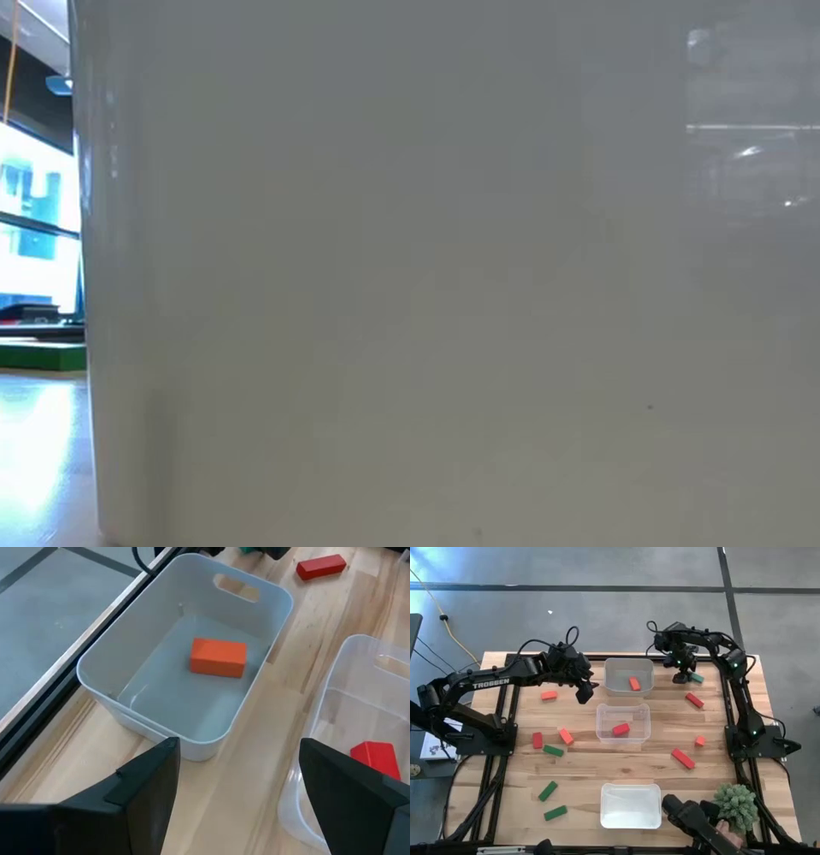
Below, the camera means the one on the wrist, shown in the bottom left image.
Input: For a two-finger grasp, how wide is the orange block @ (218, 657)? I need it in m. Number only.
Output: 0.040
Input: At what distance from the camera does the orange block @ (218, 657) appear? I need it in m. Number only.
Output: 0.304
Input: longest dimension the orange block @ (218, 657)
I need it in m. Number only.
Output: 0.061
